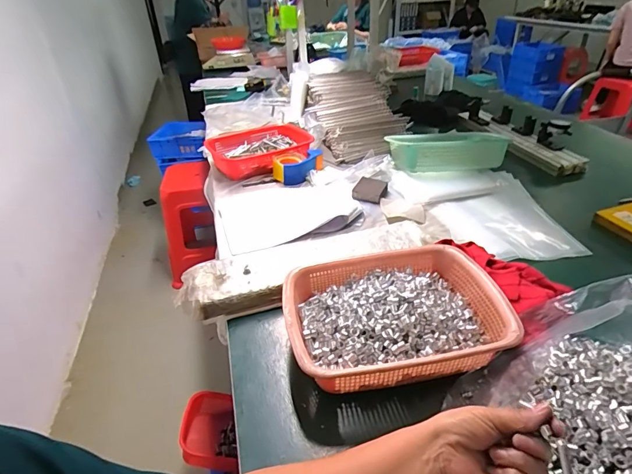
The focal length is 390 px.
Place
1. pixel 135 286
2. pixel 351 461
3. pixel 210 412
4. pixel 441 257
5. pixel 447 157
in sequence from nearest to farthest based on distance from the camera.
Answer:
pixel 351 461 < pixel 441 257 < pixel 447 157 < pixel 210 412 < pixel 135 286

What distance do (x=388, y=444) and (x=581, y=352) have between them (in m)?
0.310

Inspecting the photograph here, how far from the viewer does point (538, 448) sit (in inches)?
13.92

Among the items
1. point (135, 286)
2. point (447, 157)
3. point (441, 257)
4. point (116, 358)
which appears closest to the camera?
point (441, 257)

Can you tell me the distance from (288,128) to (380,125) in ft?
0.938

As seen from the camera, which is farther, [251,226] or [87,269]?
[87,269]

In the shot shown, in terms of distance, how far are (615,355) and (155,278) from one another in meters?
1.700

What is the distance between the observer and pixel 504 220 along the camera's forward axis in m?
0.822

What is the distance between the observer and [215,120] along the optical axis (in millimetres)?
1403

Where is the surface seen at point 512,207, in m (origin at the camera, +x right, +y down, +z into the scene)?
(0.427, -0.065, 0.848)

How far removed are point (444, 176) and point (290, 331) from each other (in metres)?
0.641

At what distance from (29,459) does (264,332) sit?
1.301ft

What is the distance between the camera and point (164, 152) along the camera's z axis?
6.157ft

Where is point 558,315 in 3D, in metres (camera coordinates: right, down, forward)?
(0.310, 0.100, 0.500)

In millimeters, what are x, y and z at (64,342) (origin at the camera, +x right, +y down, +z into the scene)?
(-925, 387, 1437)

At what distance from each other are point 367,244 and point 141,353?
1212mm

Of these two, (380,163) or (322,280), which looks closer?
(322,280)

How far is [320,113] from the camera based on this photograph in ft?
4.069

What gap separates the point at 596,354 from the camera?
50.7cm

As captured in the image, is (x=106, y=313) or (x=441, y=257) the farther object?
(x=106, y=313)

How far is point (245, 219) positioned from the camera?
1014 millimetres

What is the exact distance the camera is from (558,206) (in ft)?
3.060

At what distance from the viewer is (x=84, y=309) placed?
5.247ft
